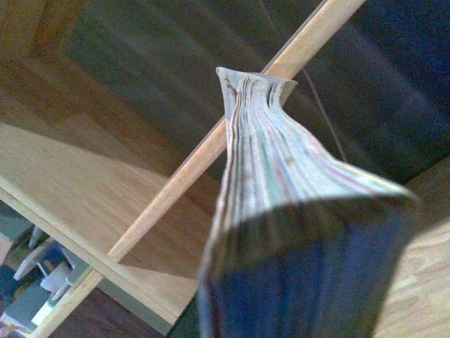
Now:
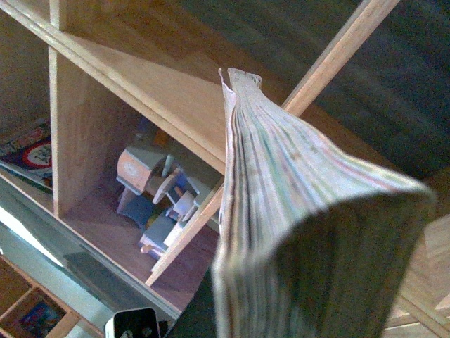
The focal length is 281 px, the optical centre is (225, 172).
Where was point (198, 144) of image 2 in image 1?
[57, 230]
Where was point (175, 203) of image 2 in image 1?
[47, 275]
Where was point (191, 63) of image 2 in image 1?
[68, 128]
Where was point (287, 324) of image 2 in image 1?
on the gripper
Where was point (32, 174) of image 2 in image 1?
out of view
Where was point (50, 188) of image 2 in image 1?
out of view
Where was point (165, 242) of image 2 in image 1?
[33, 321]
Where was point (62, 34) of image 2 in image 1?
out of view
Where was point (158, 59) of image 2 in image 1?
[23, 123]
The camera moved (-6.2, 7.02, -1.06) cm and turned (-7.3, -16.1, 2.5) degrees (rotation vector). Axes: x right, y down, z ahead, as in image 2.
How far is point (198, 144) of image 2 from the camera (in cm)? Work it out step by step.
Match in image 1: (57, 230)
Lens distortion: small
Without the rotation = (57, 230) rotated by (7.3, 16.1, -2.5) degrees = (154, 194)
Parallax in y = 194 - 144 = 50 px
Pixels from centre = 194 - 172 = 22 px
Depth = (focal length · move down - pixels from centre · move ahead) / parallax = (281 · 7.02 - 22 · (-1.06)) / 50 = (1972.62 - (-23.32)) / 50 = 1995.94 / 50 = 39.9 cm
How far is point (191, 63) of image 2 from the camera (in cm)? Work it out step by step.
Match in image 1: (68, 128)
Lens distortion: small
Without the rotation = (68, 128) rotated by (7.3, 16.1, -2.5) degrees = (155, 102)
Parallax in y = 102 - 63 = 39 px
Pixels from centre = 102 - 172 = -70 px
Depth = (focal length · move down - pixels from centre · move ahead) / parallax = (281 · 7.02 - (-70) · (-1.06)) / 39 = (1972.62 - 74.2) / 39 = 1898.42 / 39 = 48.7 cm
